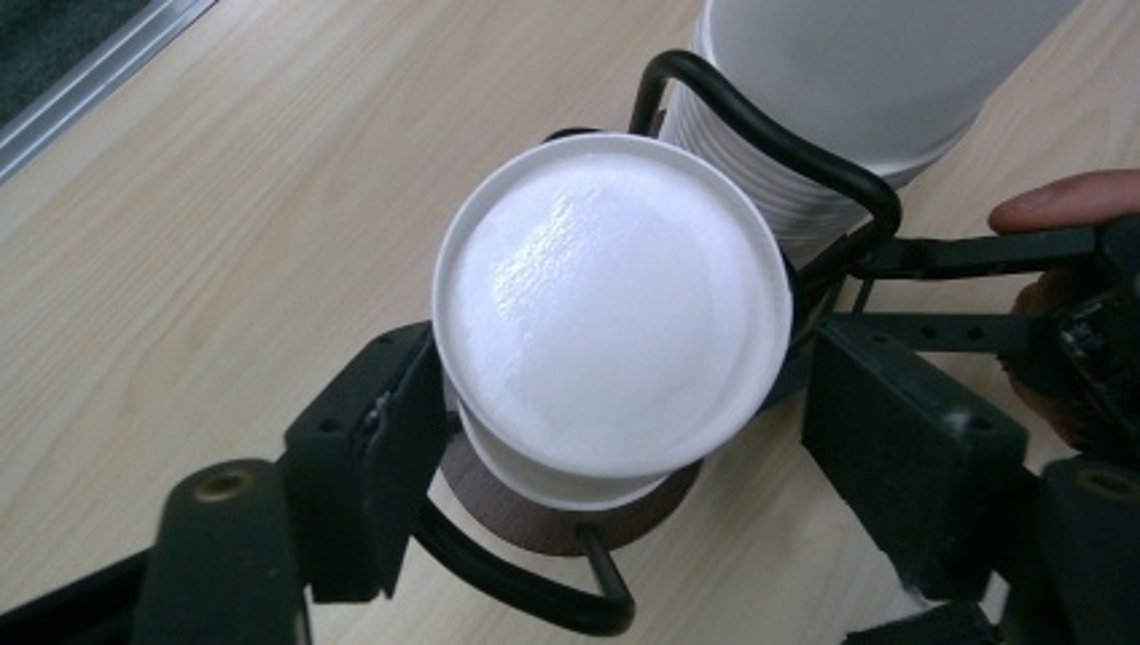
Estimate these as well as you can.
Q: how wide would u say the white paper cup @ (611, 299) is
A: Close to 2.2 in.
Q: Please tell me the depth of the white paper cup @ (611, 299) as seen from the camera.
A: It's roughly 3.9 in from the lens.
